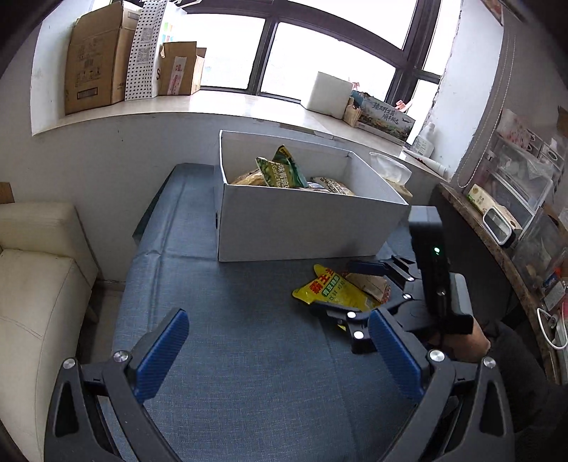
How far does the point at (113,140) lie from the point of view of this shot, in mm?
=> 374 mm
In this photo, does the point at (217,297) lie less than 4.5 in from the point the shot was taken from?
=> no
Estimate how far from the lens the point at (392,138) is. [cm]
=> 80 cm
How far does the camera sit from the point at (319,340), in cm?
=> 24 cm
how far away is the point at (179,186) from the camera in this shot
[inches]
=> 16 in
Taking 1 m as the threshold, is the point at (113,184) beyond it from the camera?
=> no
